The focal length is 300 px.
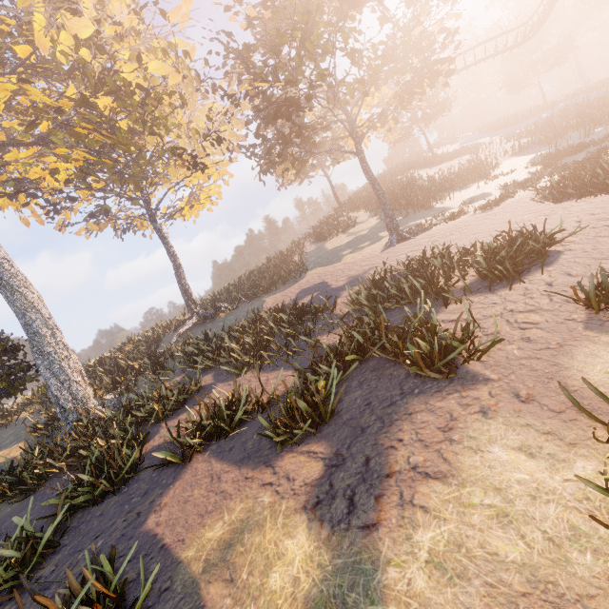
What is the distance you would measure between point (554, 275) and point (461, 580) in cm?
805

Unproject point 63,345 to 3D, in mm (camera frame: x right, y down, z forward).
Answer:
(-9717, 1667, 12266)

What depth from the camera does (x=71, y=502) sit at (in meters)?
7.03

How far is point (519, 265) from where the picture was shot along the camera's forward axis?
870cm

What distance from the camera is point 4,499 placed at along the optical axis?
8.55 metres

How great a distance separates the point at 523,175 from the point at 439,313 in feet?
66.4

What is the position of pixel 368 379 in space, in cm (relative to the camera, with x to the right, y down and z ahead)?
(152, 177, 721)

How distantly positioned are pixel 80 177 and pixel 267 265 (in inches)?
598

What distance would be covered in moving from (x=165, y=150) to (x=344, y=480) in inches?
727

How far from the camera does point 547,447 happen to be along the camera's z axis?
416 cm

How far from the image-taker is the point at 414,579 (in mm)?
3312

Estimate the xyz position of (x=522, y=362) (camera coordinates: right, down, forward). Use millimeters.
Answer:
(4160, 1097, 5801)

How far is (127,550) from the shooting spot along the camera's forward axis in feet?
17.7

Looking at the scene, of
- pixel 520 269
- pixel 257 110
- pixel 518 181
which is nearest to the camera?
pixel 520 269

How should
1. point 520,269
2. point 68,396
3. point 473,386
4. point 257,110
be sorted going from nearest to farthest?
point 473,386 < point 520,269 < point 68,396 < point 257,110

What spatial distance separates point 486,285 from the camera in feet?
29.8

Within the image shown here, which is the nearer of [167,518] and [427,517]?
[427,517]

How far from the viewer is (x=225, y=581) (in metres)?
4.10

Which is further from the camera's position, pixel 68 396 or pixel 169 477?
pixel 68 396

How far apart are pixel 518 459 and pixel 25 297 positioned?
1619cm

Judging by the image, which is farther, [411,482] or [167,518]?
[167,518]

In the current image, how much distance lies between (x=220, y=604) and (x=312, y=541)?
134cm

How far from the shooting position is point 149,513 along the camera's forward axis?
19.9 ft
